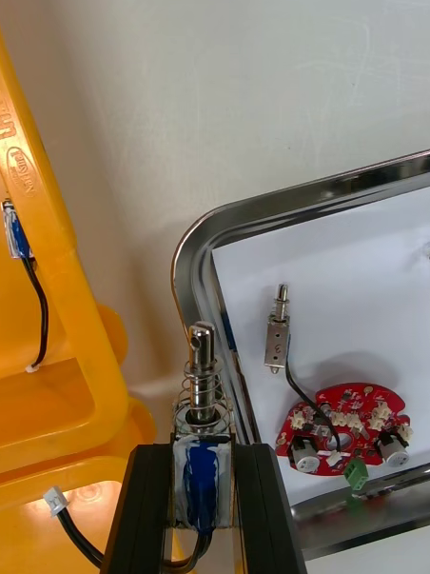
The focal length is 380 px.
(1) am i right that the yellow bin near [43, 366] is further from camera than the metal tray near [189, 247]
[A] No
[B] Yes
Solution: [B] Yes
